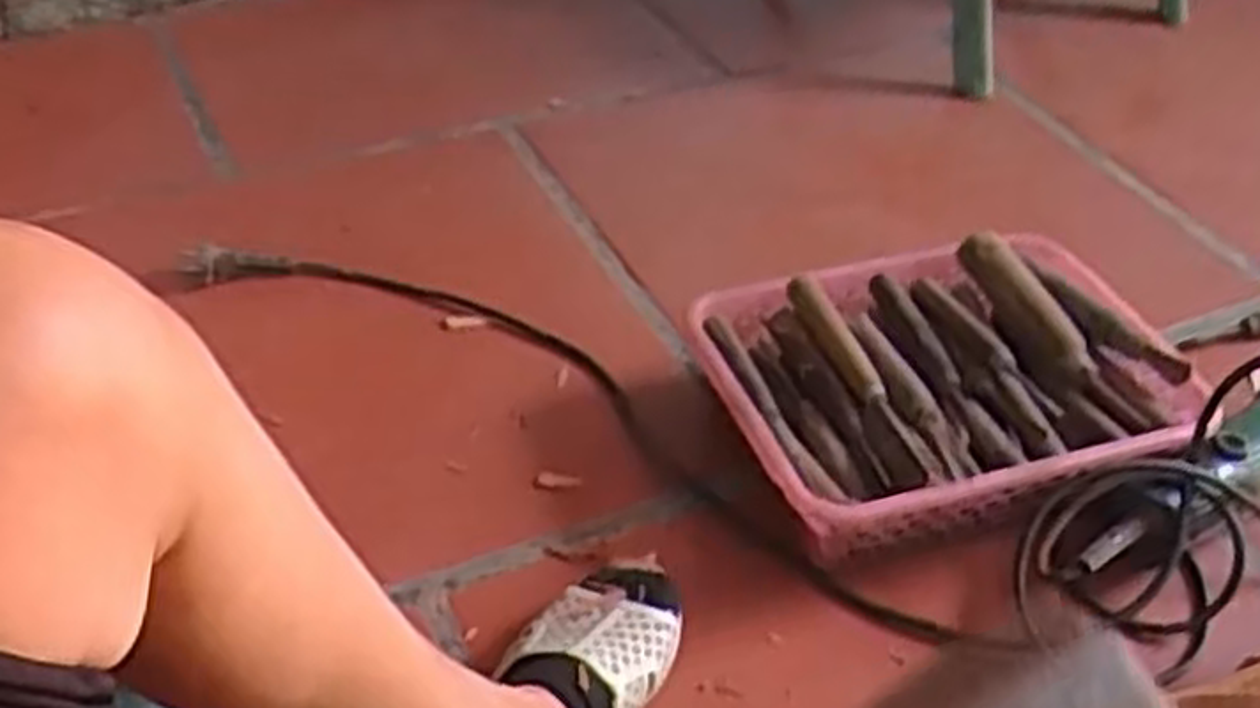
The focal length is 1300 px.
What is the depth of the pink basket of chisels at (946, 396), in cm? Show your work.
Edges: (742, 435), (1147, 323)
Physical size ≈ 29.2 cm
Size in pixels = √((1147 - 742)² + (435 - 323)²) = 420 px
Distance = focal length × physical size / size in pixels = 1300 × 29.2 / 420 = 90.4 cm
